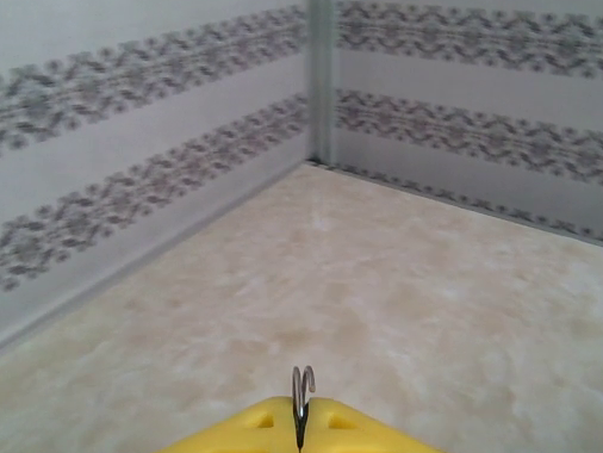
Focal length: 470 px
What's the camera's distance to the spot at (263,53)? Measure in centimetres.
Roughly 69.7 centimetres.

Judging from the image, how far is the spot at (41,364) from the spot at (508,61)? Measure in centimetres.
Roughly 66.0 centimetres.

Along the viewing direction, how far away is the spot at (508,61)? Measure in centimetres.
Roughly 63.3 centimetres.

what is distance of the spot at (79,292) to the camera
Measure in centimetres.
Roughly 53.6 centimetres.

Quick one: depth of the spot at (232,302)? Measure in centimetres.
Roughly 50.6 centimetres.

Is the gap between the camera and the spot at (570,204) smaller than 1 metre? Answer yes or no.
Yes.

